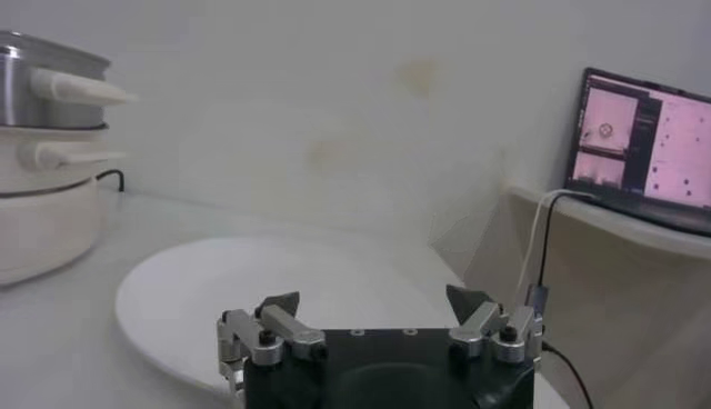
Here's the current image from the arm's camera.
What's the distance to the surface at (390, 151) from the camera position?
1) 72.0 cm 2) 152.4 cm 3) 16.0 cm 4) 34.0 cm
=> 1
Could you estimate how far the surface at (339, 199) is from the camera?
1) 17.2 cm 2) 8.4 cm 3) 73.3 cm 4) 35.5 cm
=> 3
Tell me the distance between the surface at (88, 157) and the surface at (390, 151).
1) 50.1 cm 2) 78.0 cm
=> 1
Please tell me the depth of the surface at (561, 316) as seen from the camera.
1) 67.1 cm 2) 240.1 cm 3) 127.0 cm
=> 1
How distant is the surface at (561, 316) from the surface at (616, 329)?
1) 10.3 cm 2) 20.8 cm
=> 1
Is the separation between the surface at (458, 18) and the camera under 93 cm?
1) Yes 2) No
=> 1
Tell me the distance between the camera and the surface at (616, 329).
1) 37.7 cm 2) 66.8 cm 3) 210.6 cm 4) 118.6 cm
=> 2
